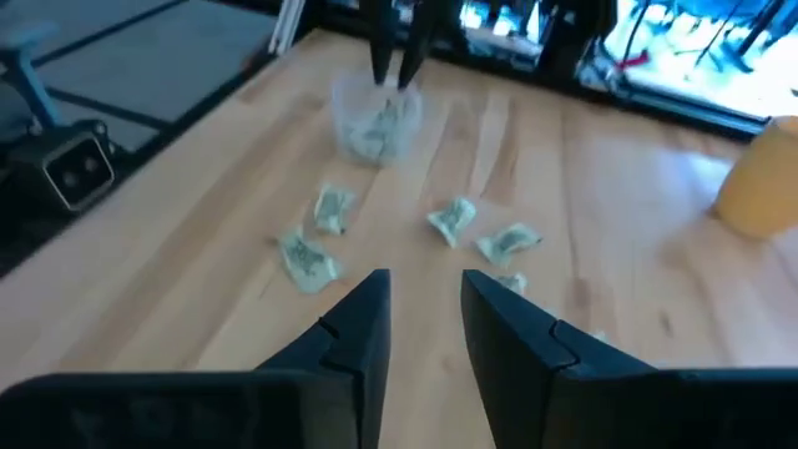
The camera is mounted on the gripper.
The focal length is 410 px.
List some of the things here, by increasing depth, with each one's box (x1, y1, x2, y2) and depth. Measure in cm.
black camera: [6, 120, 115, 213]; 27.8 cm
clear plastic container: [332, 72, 423, 167]; 36.8 cm
orange cup: [714, 117, 798, 238]; 38.6 cm

